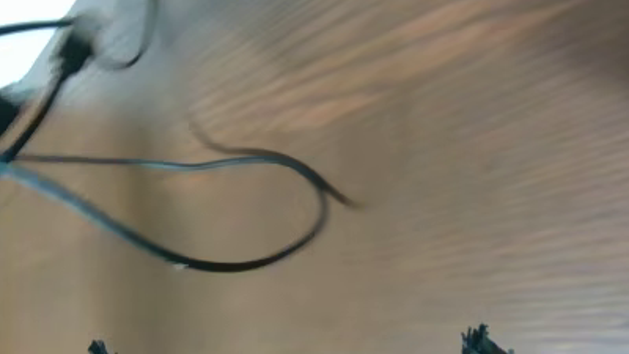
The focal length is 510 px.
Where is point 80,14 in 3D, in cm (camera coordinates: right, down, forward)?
(-30.9, -21.4, 66.9)

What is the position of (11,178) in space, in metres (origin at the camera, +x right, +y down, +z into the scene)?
(-0.537, 0.003, 0.872)

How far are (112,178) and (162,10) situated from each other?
0.19m

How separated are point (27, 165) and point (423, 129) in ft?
2.45

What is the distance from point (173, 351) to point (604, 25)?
377 mm

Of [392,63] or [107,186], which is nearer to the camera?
[392,63]

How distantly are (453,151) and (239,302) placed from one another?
0.19 metres

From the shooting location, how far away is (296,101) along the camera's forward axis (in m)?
0.34

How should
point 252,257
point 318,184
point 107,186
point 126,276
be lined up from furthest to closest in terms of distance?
1. point 107,186
2. point 126,276
3. point 252,257
4. point 318,184

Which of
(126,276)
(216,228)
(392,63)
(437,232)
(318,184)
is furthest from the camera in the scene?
(126,276)

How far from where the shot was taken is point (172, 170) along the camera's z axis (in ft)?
1.47

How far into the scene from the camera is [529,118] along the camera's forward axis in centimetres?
22.5

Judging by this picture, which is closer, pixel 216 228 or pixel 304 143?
pixel 304 143

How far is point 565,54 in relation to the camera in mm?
217

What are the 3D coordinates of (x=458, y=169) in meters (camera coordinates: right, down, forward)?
(0.068, -0.003, 0.246)

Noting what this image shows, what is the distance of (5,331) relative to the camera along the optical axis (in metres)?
0.82

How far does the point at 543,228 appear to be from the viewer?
215 mm

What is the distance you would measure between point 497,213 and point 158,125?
13.54 inches

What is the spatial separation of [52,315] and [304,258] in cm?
50.1

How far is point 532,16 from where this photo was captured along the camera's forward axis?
22.9cm

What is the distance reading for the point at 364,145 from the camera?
11.43 inches

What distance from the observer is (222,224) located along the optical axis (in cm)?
38.4

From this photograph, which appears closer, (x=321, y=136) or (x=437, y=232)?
(x=437, y=232)
